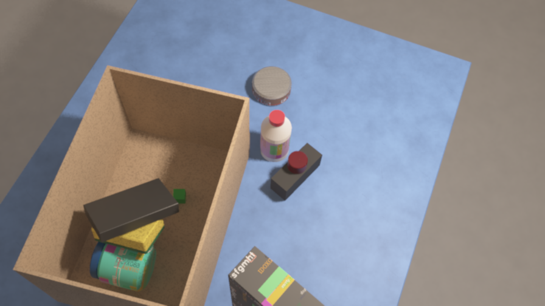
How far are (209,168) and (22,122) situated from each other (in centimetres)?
116.3

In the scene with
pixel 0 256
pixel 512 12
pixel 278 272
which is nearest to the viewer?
pixel 278 272

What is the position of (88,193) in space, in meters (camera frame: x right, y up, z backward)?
(-0.338, -0.074, -1.057)

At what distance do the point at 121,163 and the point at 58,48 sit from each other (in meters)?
1.212

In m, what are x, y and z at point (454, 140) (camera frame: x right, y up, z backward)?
(0.654, 0.045, -2.069)

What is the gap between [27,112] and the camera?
2.064 metres

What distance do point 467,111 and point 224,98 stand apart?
4.515 ft

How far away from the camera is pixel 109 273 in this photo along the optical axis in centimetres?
100.0

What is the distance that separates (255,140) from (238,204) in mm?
149

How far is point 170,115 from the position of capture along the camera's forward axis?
3.659ft

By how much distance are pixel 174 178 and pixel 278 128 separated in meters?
0.242

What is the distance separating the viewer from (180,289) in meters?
1.064

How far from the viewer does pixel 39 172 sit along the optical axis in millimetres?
1163

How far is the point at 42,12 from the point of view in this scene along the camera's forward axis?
2.266 m

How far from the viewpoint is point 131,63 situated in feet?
4.225

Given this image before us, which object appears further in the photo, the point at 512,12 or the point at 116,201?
the point at 512,12

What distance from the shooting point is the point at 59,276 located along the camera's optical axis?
39.93 inches

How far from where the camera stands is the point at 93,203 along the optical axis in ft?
3.271

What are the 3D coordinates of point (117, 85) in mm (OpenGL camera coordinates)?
(-285, 125, -1062)

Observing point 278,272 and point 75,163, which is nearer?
point 278,272

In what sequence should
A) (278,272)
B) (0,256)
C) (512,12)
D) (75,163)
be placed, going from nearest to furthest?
(278,272) → (75,163) → (0,256) → (512,12)

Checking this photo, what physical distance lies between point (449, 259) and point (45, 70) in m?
1.586

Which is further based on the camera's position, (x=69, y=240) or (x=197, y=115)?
(x=197, y=115)
